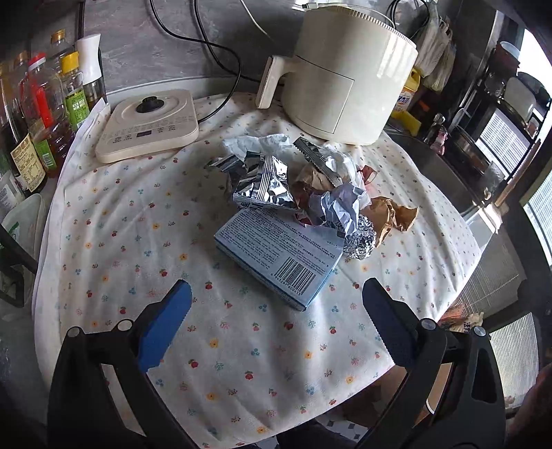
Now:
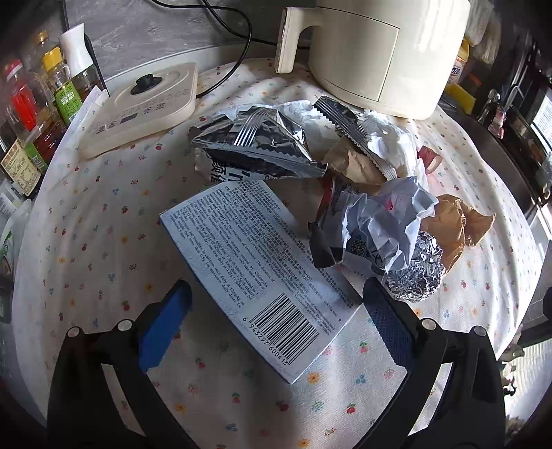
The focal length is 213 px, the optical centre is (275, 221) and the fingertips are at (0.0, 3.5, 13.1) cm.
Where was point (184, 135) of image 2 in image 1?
[194, 153]
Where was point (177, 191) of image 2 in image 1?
[195, 193]
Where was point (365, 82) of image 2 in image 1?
[324, 120]
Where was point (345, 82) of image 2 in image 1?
[310, 119]
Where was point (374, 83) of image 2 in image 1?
[331, 121]
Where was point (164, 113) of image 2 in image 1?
[177, 134]
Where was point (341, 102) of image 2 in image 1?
[306, 134]
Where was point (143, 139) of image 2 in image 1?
[160, 152]
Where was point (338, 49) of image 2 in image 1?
[307, 94]
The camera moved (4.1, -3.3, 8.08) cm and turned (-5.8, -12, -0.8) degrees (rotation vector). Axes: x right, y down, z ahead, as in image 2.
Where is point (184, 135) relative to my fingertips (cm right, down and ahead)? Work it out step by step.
Same point in image 1: (194, 153)
Lens distortion: large, but it has little effect on this depth
Without the rotation = (194, 153) rotated by (5.8, 12, 0.8) degrees = (241, 132)
Parallax in x = 241 − 184 = 57 px
Pixels from centre = 241 − 275 = -34 px
Depth = (focal length × move right − pixels from centre × move ahead) ÷ parallax = (213 × 4.1 − (-34) × 8.08) ÷ 57 = (873.3 − (-274.72)) ÷ 57 = 1148.02 ÷ 57 = 20.1 cm
Right of the camera ≈ -9.8 cm
Down from the camera ≈ -9.3 cm
Offset = (right, down, depth) − fingertips = (-9.8, -9.3, 20.1) − (0.0, 3.5, 13.1) = (-9.8, -12.8, 7.0) cm
Between the fingers? no
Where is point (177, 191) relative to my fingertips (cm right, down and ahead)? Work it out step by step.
Same point in image 1: (195, 193)
Lens distortion: small
Without the rotation = (195, 193) rotated by (5.8, 12, 0.8) degrees = (242, 172)
Parallax in x = 242 − 177 = 65 px
Pixels from centre = 242 − 275 = -33 px
Depth = (focal length × move right − pixels from centre × move ahead) ÷ parallax = (213 × 4.1 − (-33) × 8.08) ÷ 65 = (873.3 − (-266.64)) ÷ 65 = 1139.94 ÷ 65 = 17.5 cm
Right of the camera ≈ -8.8 cm
Down from the camera ≈ -2.7 cm
Offset = (right, down, depth) − fingertips = (-8.8, -2.7, 17.5) − (0.0, 3.5, 13.1) = (-8.8, -6.2, 4.4) cm
Between the fingers? no
